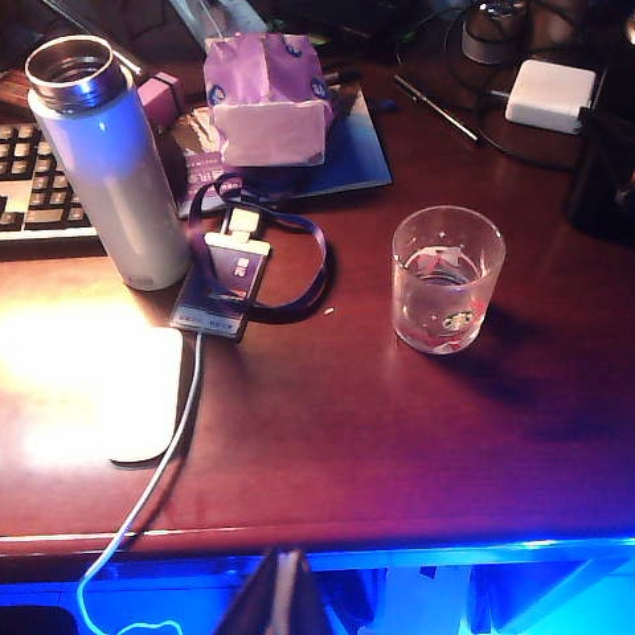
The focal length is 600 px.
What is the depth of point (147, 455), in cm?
43.2
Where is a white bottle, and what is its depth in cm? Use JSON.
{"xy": [85, 102], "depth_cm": 36.9}
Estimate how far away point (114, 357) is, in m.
0.475
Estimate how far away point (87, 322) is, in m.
0.504
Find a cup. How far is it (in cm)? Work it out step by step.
Location: (449, 250)
Edge pixels: (448, 205), (448, 352)
Span in the image = 352 − 205 = 147 px
Physical span ≈ 11.3 cm
Depth = focal length × physical span ÷ span in the image = 600 × 11.3 ÷ 147 = 46.1 cm
